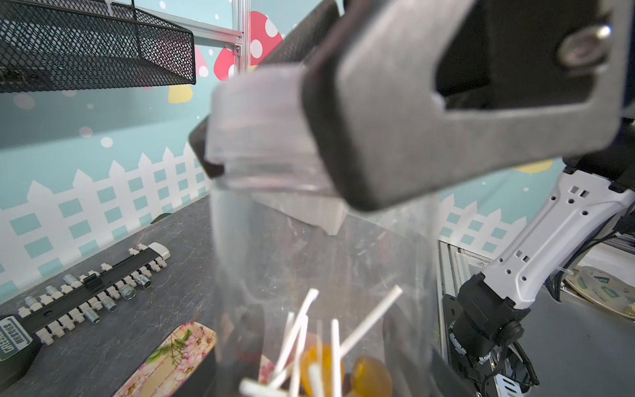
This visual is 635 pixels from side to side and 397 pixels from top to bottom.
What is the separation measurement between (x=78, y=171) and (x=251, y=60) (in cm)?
53.4

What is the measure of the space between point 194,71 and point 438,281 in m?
0.700

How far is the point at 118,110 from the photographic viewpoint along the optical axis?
47.7 centimetres

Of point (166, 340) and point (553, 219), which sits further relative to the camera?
point (166, 340)

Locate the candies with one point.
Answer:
(323, 365)

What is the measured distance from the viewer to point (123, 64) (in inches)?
13.19

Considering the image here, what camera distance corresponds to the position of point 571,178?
299 millimetres

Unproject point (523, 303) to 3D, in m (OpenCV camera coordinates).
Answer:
(0.301, 0.155, 0.329)

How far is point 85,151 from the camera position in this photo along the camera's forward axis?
17.45 inches

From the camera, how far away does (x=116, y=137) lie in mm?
485

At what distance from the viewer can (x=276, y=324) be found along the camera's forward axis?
5.6cm

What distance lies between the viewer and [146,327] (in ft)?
1.206

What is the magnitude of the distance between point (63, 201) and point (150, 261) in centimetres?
19.2

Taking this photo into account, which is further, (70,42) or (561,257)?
(561,257)

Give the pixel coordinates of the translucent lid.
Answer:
[257, 131]

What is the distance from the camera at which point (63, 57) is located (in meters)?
0.278

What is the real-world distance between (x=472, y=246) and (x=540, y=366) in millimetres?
311

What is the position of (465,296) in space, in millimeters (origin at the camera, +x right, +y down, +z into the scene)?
(249, 169, 382)

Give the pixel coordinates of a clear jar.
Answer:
(309, 258)

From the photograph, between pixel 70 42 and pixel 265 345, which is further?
pixel 70 42
